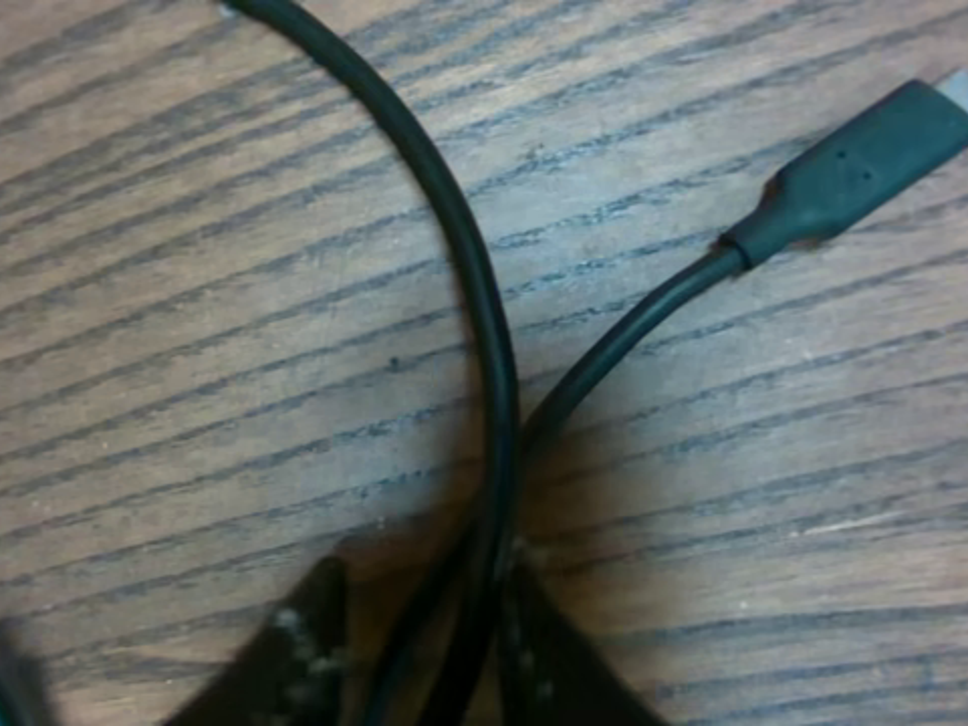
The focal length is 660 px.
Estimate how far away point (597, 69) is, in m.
0.10
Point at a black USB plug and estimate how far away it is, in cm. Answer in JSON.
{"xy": [916, 128], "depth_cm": 9.1}
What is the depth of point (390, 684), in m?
0.10
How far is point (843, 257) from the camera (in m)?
0.10
